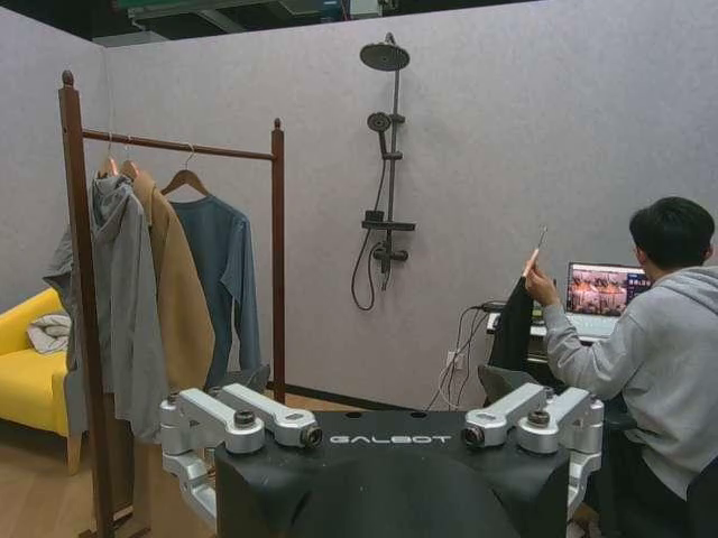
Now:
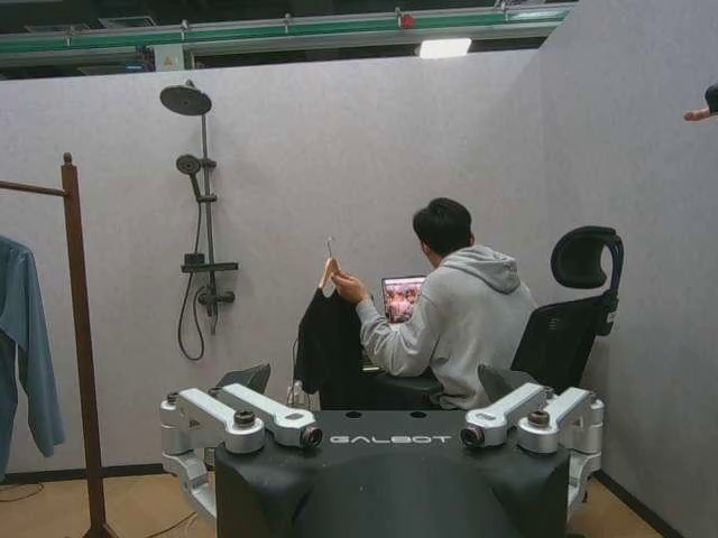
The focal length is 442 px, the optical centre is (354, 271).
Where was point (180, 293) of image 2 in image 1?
[357, 245]
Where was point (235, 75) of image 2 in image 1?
[435, 22]
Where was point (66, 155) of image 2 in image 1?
[276, 120]
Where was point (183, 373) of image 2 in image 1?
[352, 321]
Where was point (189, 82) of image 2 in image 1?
[389, 36]
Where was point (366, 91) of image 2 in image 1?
[587, 37]
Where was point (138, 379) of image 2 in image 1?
[314, 317]
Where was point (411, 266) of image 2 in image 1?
[607, 252]
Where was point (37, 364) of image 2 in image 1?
[248, 317]
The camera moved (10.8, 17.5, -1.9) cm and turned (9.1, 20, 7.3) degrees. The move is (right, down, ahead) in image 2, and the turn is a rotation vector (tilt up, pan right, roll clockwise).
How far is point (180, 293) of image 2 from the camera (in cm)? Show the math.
Match in image 1: (357, 245)
Lens distortion: small
Corrected for the turn = (357, 245) rotated by (-9.1, -20, -7.3) degrees = (197, 327)
Disparity in y = 327 - 293 = 34 px
Pixels from centre = 327 - 271 = 56 px
Depth = (focal length · move down - pixels from centre · move ahead) / disparity = (442 · 17.5 - 56 · (-1.9)) / 34 = (7735 - (-106.4)) / 34 = 7841.4 / 34 = 230.6 cm
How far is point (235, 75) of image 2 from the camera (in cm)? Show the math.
Match in image 1: (435, 22)
Lens distortion: small
Corrected for the turn = (435, 22) rotated by (-9.1, -20, -7.3) degrees = (253, 108)
Disparity in y = 108 - 75 = 33 px
Pixels from centre = 108 - 271 = -163 px
Depth = (focal length · move down - pixels from centre · move ahead) / disparity = (442 · 17.5 - (-163) · (-1.9)) / 33 = (7735 - 309.7) / 33 = 7425.3 / 33 = 225.0 cm
